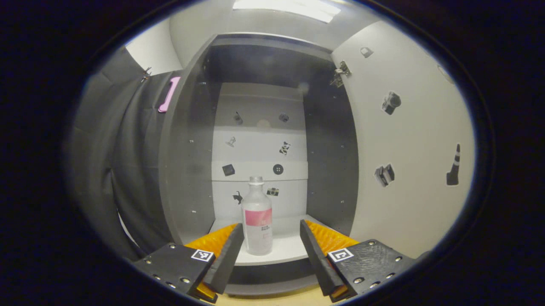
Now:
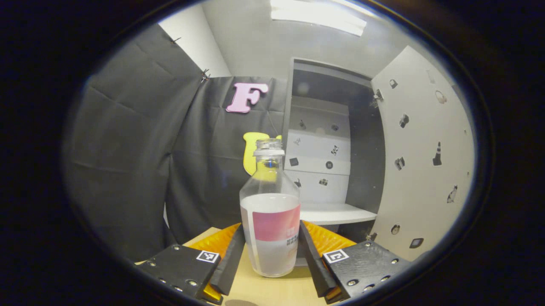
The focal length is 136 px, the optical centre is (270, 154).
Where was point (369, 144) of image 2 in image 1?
[332, 139]
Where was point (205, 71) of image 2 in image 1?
[147, 70]
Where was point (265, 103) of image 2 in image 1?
hidden
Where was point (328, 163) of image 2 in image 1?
[276, 167]
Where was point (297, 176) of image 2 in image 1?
[236, 188]
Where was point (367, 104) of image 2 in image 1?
[326, 83]
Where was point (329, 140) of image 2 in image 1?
[277, 135]
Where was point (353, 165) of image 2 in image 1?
[310, 166]
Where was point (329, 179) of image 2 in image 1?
[280, 187]
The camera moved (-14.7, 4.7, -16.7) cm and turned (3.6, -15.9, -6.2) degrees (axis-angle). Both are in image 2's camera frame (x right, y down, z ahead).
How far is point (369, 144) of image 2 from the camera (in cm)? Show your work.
Match in image 1: (332, 139)
Lens distortion: too large to triangulate
Depth ≈ 49.6 cm
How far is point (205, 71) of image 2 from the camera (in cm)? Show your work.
Match in image 1: (147, 70)
Lens distortion: too large to triangulate
Depth ≈ 111.9 cm
